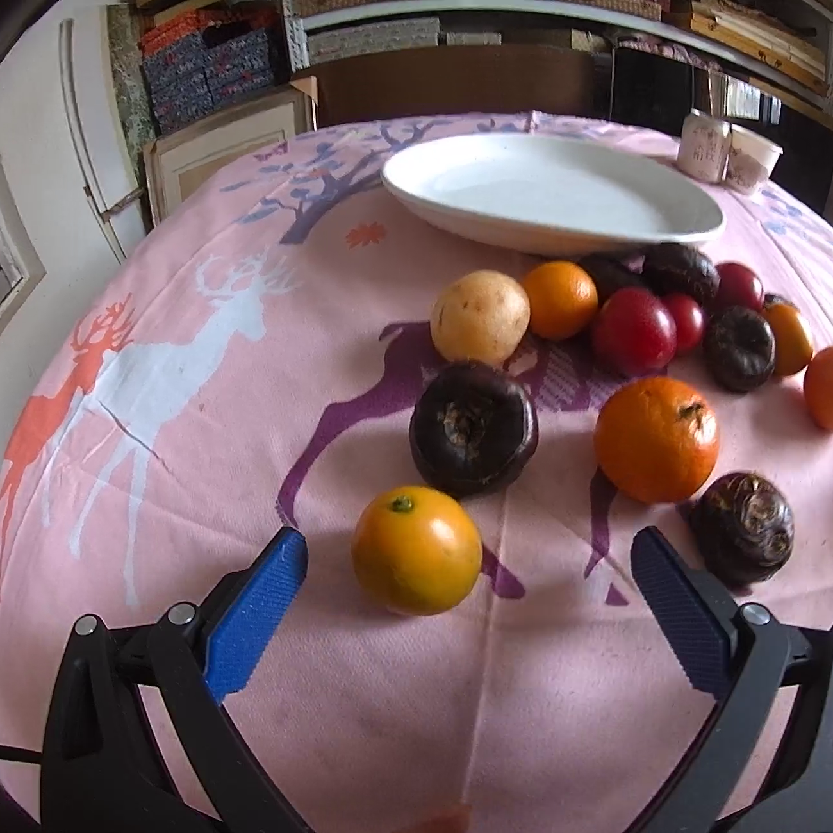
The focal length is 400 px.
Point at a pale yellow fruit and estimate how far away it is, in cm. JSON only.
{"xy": [479, 316], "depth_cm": 14.5}
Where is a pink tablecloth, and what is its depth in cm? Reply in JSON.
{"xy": [345, 673], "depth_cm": 9.8}
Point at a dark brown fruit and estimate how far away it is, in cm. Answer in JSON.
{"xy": [743, 527], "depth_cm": 10.2}
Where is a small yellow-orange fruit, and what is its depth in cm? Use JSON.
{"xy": [417, 559], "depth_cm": 9.1}
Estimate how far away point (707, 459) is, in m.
0.109
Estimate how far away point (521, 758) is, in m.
0.081
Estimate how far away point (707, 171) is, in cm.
34.5
